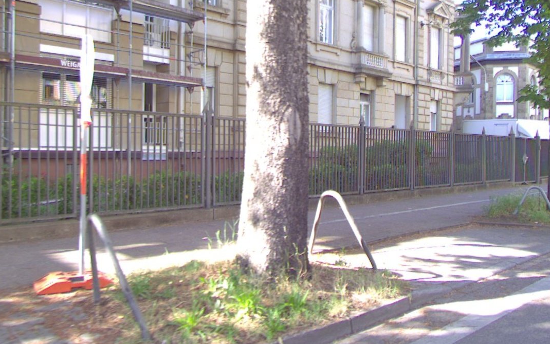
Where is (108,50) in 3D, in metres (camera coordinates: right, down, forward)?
(-4.82, -3.37, 14.41)

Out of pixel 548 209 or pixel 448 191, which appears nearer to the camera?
pixel 548 209

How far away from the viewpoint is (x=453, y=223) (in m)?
10.4

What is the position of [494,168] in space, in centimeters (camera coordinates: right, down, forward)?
(827, -14, 1964)

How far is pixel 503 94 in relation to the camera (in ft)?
126

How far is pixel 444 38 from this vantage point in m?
28.6

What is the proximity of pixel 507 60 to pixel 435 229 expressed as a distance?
3277cm

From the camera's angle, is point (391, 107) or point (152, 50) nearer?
point (152, 50)

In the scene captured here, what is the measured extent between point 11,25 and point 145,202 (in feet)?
21.9

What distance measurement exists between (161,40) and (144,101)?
6.39 ft

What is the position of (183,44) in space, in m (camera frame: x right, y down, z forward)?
(-2.90, -3.91, 15.96)

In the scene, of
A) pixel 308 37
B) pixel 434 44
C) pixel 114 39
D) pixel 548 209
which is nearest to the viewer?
pixel 308 37

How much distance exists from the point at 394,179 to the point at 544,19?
6.17 meters

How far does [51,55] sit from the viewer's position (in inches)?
527

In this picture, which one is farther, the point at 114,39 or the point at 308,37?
the point at 114,39

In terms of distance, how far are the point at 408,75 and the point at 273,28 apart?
2243 cm

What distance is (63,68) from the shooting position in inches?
500

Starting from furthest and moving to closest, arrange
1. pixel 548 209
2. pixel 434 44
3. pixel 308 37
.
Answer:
pixel 434 44, pixel 548 209, pixel 308 37

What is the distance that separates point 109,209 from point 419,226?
231 inches

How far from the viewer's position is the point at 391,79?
987 inches

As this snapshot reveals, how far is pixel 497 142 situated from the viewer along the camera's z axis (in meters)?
19.6

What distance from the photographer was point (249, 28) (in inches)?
194

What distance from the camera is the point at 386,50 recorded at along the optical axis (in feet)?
79.3
